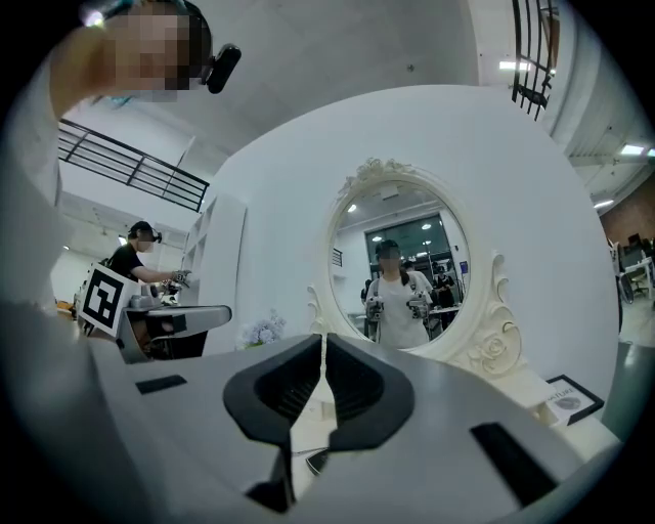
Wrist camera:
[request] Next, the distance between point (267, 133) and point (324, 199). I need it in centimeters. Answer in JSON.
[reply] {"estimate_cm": 164.5}
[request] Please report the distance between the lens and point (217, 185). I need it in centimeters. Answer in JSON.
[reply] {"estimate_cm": 221.5}
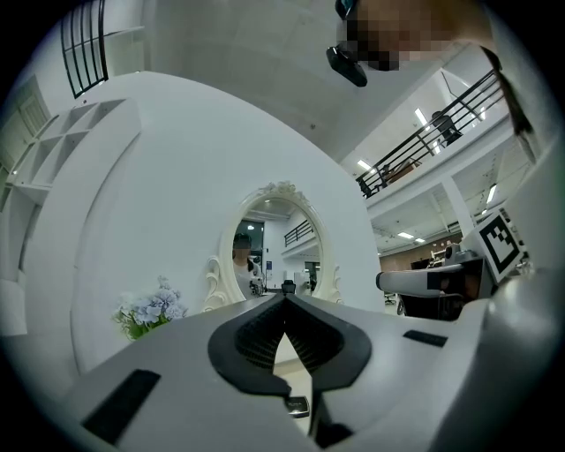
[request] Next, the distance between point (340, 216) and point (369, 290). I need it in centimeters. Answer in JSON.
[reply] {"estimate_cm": 55.5}
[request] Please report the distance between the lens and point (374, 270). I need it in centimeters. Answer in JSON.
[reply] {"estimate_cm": 87.7}
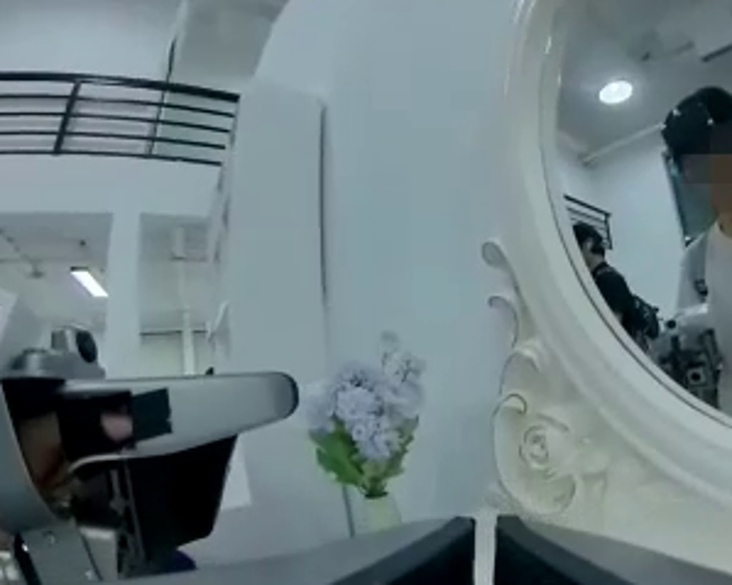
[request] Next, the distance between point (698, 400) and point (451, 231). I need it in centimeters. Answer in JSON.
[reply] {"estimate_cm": 38.2}
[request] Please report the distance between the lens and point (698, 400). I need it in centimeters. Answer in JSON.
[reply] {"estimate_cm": 20.9}
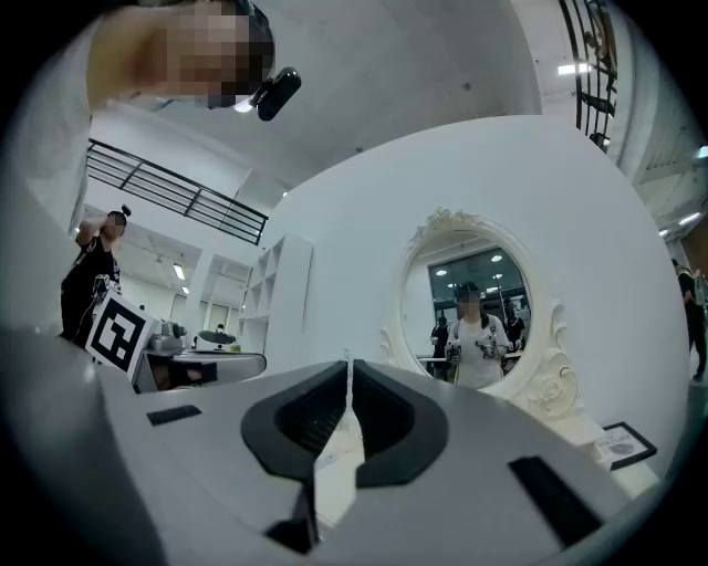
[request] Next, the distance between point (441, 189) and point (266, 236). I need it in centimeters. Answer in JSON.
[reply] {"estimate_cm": 308.1}
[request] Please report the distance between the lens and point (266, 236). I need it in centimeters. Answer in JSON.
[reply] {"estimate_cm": 288.9}
